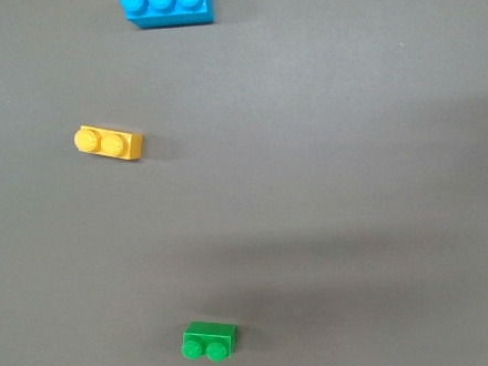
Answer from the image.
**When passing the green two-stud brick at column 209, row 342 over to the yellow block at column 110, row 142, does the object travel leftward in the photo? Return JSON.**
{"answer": "yes"}

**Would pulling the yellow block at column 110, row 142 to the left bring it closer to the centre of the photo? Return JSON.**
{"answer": "no"}

